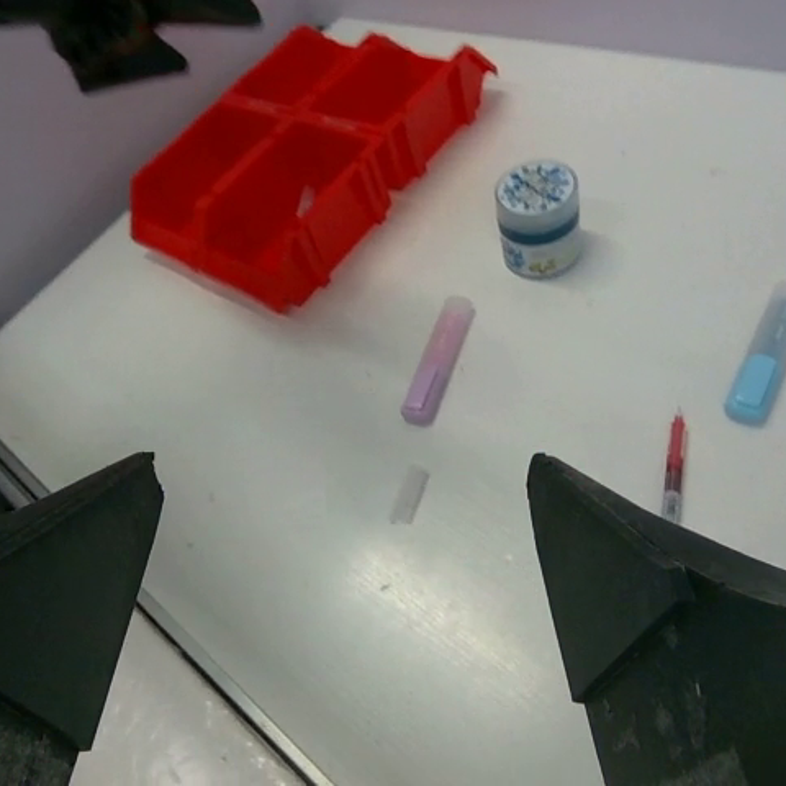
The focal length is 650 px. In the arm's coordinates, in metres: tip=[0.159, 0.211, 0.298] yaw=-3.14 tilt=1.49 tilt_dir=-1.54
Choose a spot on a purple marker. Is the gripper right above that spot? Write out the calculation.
Purple marker: at (434, 372)
Where the gripper would land: (511, 691)
Error right in the picture ≈ -0.031 m
Error up in the picture ≈ 0.225 m
Picture right, in the arm's axes = (cos(yaw), sin(yaw)) = (cos(-3.14), sin(-3.14)) = (-1.000, -0.002)
Picture up, in the arm's axes = (-sin(yaw), cos(yaw)) = (0.002, -1.000)
Move = error right × picture right + error up × picture up = -0.031 × (-1.000, -0.002) + 0.225 × (0.002, -1.000) = (0.031, -0.225) m
Goal = tip + move = (0.159, 0.211) + (0.031, -0.225) = (0.190, -0.014) m
Length of the move = √(0.031² + (-0.225)²) = 0.227 m
Lined up (within 0.02 m)? 0.227 ≥ 0.02, so no
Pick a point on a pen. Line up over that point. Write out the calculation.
Pen: at (677, 434)
Where the gripper would land: (511, 691)
Error right in the picture ≈ 0.126 m
Error up in the picture ≈ 0.150 m
Picture right, in the arm's axes = (cos(yaw), sin(yaw)) = (cos(-3.14), sin(-3.14)) = (-1.000, -0.002)
Picture up, in the arm's axes = (-sin(yaw), cos(yaw)) = (0.002, -1.000)
Move = error right × picture right + error up × picture up = 0.126 × (-1.000, -0.002) + 0.150 × (0.002, -1.000) = (-0.126, -0.150) m
Goal = tip + move = (0.159, 0.211) + (-0.126, -0.150) = (0.033, 0.061) m
Length of the move = √((-0.126)² + (-0.150)²) = 0.196 m
Lined up before the move (within 0.02 m)? 0.196 ≥ 0.02, so no
